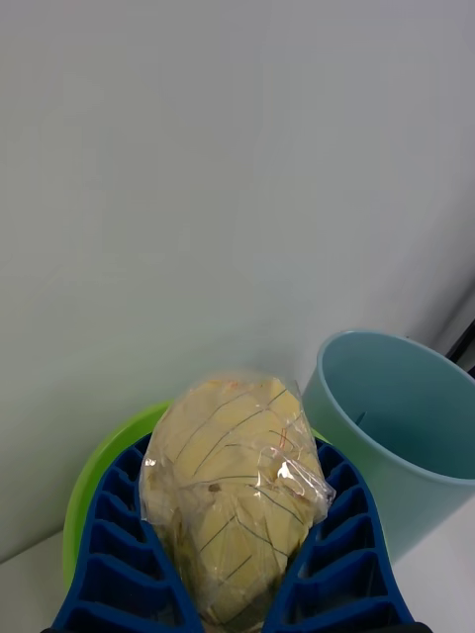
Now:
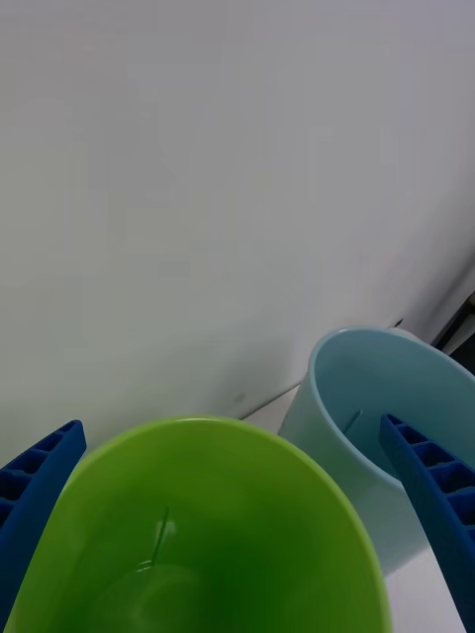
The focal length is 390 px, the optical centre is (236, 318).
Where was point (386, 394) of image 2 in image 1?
[390, 394]
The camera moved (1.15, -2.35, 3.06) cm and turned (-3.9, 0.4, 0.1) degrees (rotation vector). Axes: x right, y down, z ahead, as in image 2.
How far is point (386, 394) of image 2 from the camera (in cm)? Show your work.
Same point in image 1: (390, 394)
Lens distortion: small
Corrected for the turn = (390, 394) rotated by (3.9, -0.4, -0.1) degrees = (385, 366)
Parallax in y = 366 - 394 = -28 px
Pixels from centre = 366 - 318 = 48 px
Depth = (focal length · move down - pixels from centre · move ahead) / parallax = (390 · (-2.35) - 48 · 3.06) / (-28) = (-916.5 - 146.88) / (-28) = -1063.38 / (-28) = 38.0 cm
